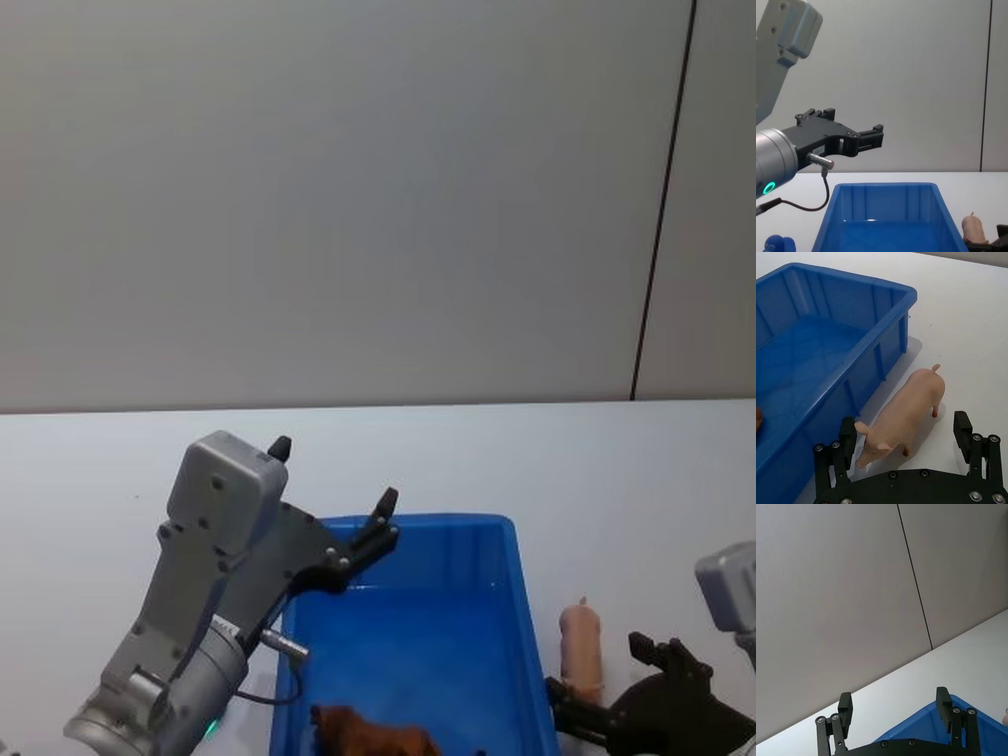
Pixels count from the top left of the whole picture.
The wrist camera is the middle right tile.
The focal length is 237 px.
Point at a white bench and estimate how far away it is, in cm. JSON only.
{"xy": [1007, 336], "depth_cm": 29.6}
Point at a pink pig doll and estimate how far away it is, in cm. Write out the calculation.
Position in the image: (914, 399)
Endpoints: (856, 462), (944, 385)
Size in the image = √((944 - 856)² + (462 - 385)²) = 117 px
Physical size ≈ 8.9 cm
Distance = focal length × physical size / size in the image = 237 × 8.9 / 117 = 18.0 cm
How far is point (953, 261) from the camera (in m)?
0.448
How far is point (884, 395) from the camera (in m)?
0.239
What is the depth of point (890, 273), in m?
0.427
